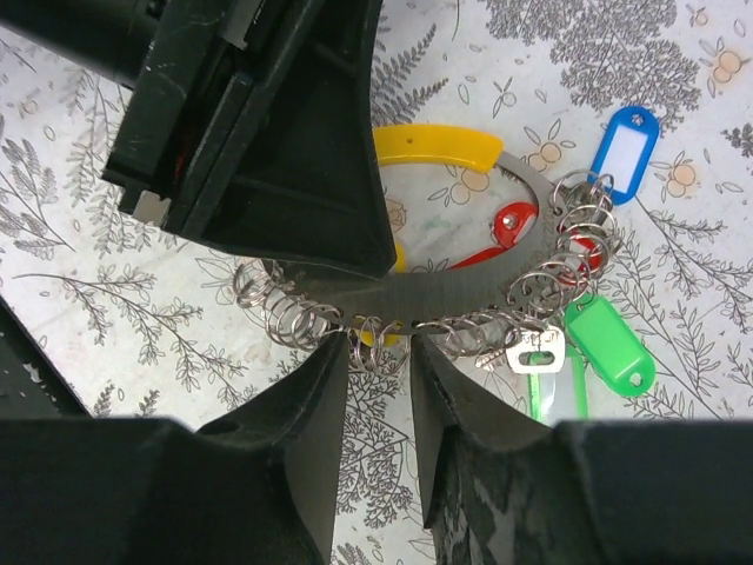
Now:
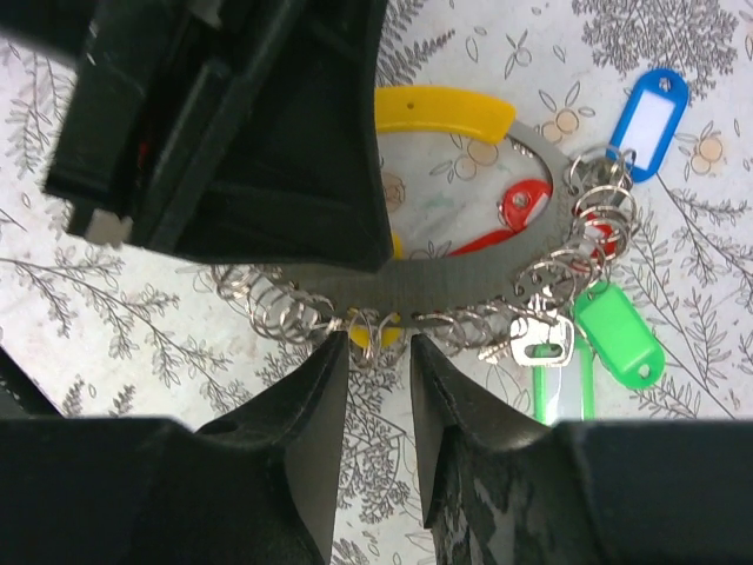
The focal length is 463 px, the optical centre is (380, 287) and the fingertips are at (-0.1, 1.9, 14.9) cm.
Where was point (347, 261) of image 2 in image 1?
[353, 264]
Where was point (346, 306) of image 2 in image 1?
[352, 315]
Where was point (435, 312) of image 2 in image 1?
[434, 320]
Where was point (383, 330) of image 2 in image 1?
[385, 335]
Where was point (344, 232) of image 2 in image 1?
[348, 240]
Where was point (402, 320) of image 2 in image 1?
[403, 328]
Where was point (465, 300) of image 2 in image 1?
[461, 309]
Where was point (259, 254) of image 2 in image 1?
[275, 250]
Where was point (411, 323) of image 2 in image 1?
[411, 330]
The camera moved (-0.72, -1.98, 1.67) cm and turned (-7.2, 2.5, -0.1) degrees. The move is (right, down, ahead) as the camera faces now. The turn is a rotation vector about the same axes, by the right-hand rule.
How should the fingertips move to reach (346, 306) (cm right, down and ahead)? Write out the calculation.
Same point in image 1: (352, 315)
Lens distortion: small
Corrected for the turn = (352, 315) rotated by (7.2, -2.5, 0.1) degrees = (332, 257)
Shift in y = 257 - 306 = -49 px
Pixels from centre = 257 - 287 = -30 px
Depth = (focal length * move down - pixels from centre * move ahead) / shift = (463 * (-1.98) - (-30) * 1.67) / (-49) = (-916.74 - (-50.1)) / (-49) = -866.64 / (-49) = 17.7 cm
Right of the camera = (x - centre x) * depth / focal length = (346 - 380) * 17.7 / 463 = -1.3 cm
Down from the camera = (y - centre y) * depth / focal length = (306 - 287) * 17.7 / 463 = 0.7 cm
Offset = (right, down, depth) - fingertips = (-1.3, 0.7, 17.7) - (-0.1, 1.9, 14.9) = (-1.2, -1.2, 2.8) cm
Between the fingers? no
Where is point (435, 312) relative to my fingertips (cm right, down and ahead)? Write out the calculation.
Same point in image 1: (434, 320)
Lens distortion: small
Corrected for the turn = (434, 320) rotated by (7.2, -2.5, 0.1) degrees = (414, 262)
Shift in y = 262 - 312 = -50 px
Pixels from centre = 262 - 287 = -25 px
Depth = (focal length * move down - pixels from centre * move ahead) / shift = (463 * (-1.98) - (-25) * 1.67) / (-50) = (-916.74 - (-41.75)) / (-50) = -874.99 / (-50) = 17.5 cm
Right of the camera = (x - centre x) * depth / focal length = (435 - 380) * 17.5 / 463 = 2.1 cm
Down from the camera = (y - centre y) * depth / focal length = (312 - 287) * 17.5 / 463 = 0.9 cm
Offset = (right, down, depth) - fingertips = (2.1, 0.9, 17.5) - (-0.1, 1.9, 14.9) = (2.2, -1.0, 2.6) cm
Between the fingers? no
